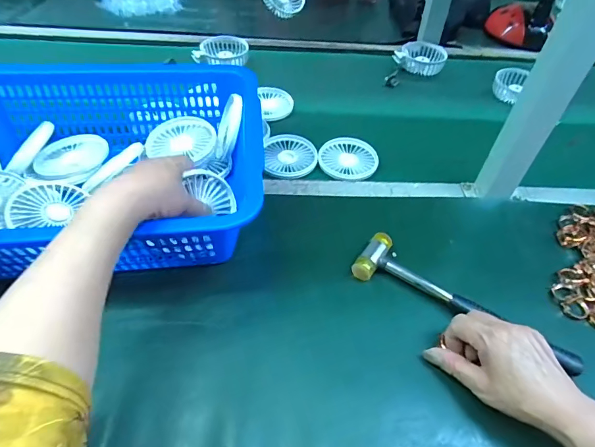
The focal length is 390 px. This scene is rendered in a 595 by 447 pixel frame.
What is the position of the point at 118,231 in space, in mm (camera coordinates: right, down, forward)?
(-136, 6, 304)

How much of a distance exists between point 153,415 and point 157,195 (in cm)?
19.4

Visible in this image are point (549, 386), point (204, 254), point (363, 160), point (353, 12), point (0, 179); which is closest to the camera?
point (549, 386)

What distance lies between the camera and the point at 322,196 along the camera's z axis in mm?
526

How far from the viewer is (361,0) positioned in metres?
0.977

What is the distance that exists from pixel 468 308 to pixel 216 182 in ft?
0.998

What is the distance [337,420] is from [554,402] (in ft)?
0.585

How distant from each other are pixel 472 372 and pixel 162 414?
0.914 feet

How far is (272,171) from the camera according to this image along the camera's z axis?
1.839 feet

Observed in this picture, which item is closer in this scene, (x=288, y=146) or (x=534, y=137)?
(x=534, y=137)

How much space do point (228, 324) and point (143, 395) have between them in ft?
0.317

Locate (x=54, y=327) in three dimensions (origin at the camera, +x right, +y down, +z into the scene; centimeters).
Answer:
(-15.0, 6.5, 25.1)

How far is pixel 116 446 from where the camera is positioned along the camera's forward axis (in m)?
0.340

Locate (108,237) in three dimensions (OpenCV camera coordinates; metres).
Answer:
(-0.138, 0.010, 0.294)

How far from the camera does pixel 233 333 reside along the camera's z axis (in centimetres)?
40.0

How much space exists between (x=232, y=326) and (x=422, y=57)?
636 millimetres

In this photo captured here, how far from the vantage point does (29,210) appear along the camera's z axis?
1.413 ft

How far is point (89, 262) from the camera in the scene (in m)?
0.280

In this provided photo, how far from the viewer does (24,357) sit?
8.97 inches

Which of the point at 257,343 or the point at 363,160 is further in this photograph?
the point at 363,160

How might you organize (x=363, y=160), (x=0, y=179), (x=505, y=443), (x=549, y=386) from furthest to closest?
(x=363, y=160) → (x=0, y=179) → (x=505, y=443) → (x=549, y=386)

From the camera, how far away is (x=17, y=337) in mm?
235

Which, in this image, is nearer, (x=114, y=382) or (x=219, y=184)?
(x=114, y=382)
